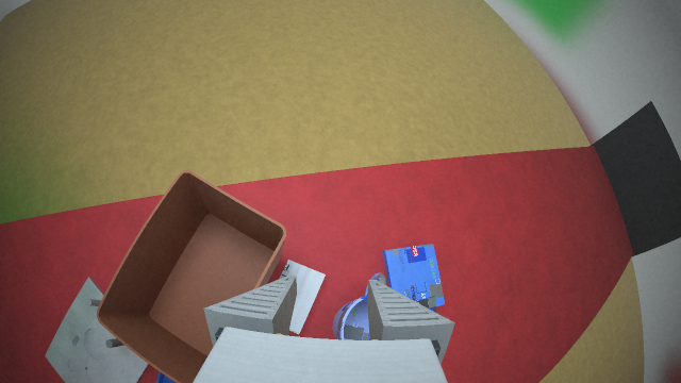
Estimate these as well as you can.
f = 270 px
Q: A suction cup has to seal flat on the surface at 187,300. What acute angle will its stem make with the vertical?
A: 0 degrees
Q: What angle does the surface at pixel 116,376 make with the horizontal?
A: 0 degrees
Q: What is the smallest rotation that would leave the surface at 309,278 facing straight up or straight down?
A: 18 degrees
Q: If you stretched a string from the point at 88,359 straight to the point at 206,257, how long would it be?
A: 253 mm
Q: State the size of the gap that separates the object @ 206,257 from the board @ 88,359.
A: 25 mm
